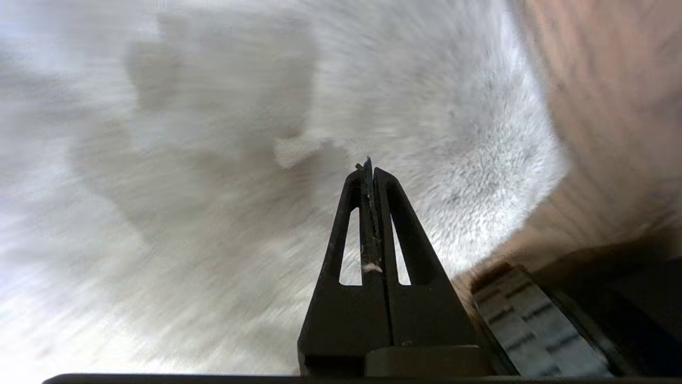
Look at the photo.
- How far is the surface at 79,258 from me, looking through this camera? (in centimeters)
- Close to 18.5 centimeters.
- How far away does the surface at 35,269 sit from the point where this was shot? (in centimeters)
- About 18.0 centimeters from the camera.
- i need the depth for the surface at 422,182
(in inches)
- Approximately 8.9 inches.
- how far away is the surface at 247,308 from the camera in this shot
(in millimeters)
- The depth is 254 millimeters.
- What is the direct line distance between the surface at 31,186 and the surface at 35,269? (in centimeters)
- ~5.4 centimeters
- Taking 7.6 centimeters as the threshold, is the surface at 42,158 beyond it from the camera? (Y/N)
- Y
